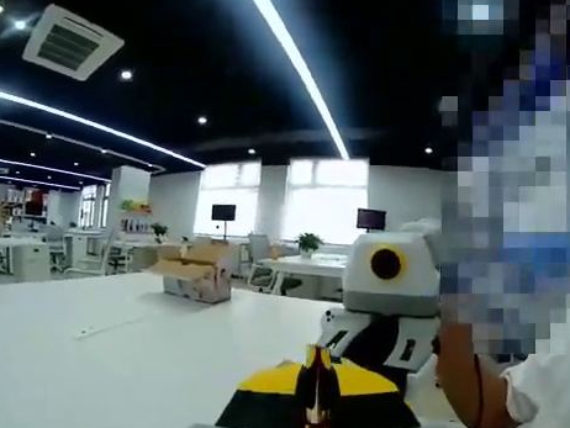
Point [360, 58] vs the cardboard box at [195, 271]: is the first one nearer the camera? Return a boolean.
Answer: false
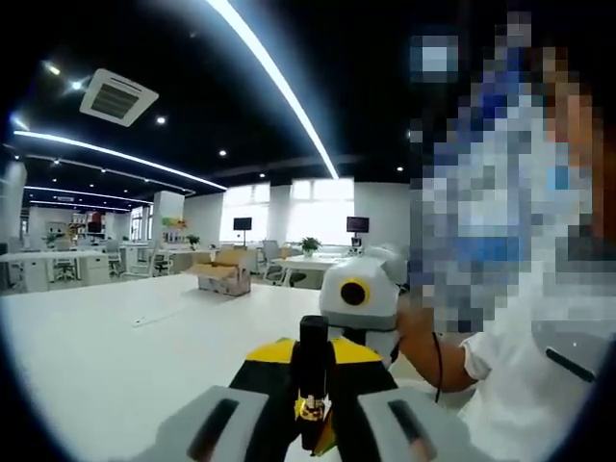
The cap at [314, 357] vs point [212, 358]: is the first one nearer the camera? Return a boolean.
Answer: true
